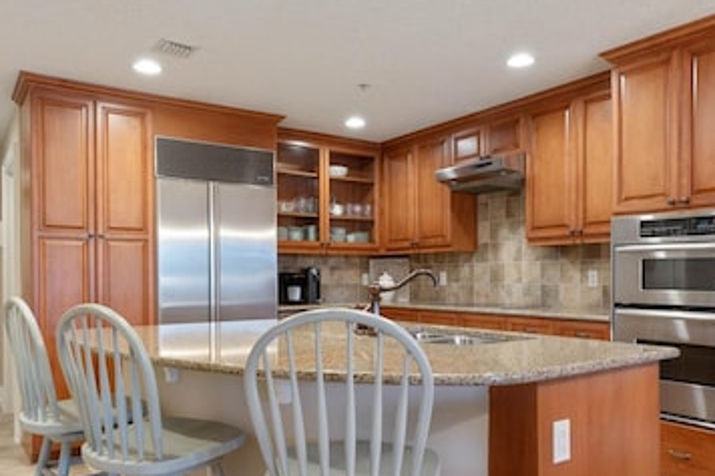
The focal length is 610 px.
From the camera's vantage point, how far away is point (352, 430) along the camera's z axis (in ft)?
4.25

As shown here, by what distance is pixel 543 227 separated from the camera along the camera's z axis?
13.4 feet

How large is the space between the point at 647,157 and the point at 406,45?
1392 millimetres

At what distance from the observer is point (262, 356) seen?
144 centimetres

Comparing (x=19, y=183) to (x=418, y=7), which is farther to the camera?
(x=19, y=183)

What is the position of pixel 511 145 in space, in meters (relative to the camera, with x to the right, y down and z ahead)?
(1.10, -0.65, 4.45)

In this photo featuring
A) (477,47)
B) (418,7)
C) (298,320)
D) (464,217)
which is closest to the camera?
(298,320)

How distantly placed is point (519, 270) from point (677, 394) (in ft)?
6.01

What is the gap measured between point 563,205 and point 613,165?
64 centimetres

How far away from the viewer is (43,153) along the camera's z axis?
3.75 m

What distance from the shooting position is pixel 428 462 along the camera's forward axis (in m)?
1.53

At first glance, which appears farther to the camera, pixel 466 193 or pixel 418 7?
pixel 466 193

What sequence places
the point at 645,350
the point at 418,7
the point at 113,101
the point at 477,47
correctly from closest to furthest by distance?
the point at 645,350, the point at 418,7, the point at 477,47, the point at 113,101

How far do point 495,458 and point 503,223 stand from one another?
3425mm

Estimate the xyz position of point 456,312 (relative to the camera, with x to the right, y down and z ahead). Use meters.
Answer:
(0.71, 0.54, 4.33)

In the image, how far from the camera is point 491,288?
16.0 feet

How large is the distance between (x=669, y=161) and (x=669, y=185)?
119 millimetres

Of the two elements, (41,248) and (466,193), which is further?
(466,193)

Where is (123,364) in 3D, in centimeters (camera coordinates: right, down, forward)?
(-72, 39, 184)

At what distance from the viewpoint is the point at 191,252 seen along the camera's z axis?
4.23 meters

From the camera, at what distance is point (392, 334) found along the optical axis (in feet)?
4.16

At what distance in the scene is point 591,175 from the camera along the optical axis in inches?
151

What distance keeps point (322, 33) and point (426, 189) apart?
2216mm
